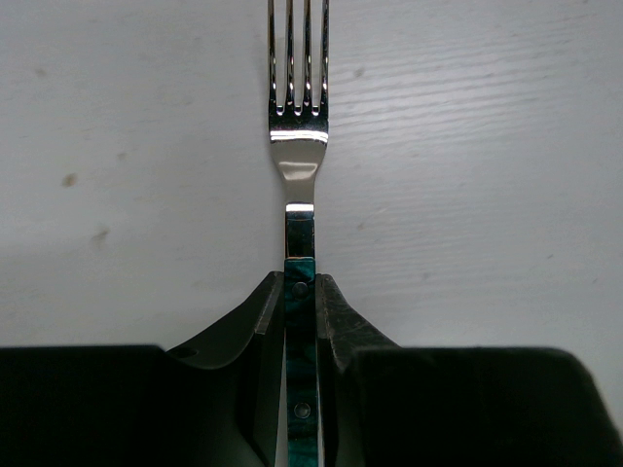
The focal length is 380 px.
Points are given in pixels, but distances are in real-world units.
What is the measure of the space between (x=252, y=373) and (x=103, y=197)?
0.415 ft

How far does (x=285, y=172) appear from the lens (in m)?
0.151

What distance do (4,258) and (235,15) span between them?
143 millimetres

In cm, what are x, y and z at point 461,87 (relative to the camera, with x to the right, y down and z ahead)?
(6.2, -6.4, 15.9)

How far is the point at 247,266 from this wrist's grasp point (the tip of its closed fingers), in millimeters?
25

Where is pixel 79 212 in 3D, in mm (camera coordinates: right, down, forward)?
(-100, -11, 161)

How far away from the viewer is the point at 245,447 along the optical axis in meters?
0.073

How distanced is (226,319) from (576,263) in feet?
0.484

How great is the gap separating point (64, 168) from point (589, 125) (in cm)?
22.3

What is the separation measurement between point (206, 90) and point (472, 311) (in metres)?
0.145

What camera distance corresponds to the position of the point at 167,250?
6.32 inches

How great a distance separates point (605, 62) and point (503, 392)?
7.36 inches

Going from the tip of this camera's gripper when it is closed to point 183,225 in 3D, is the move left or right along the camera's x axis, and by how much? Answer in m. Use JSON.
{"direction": "left", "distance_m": 0.049}

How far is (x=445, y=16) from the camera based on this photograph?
0.519 ft

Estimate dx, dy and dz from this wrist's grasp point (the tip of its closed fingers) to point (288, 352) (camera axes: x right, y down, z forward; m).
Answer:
(-0.004, 0.026, -0.009)

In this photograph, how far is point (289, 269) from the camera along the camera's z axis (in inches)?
5.68

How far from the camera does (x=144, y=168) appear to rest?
6.30 inches

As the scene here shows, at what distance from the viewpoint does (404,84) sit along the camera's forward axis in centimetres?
15.9

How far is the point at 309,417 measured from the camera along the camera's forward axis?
0.454 feet

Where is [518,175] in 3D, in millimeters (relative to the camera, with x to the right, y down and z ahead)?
(86, -27, 159)

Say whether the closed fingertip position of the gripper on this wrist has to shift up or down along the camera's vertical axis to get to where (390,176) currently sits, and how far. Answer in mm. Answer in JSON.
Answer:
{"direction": "up", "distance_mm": 42}

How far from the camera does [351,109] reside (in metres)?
0.159
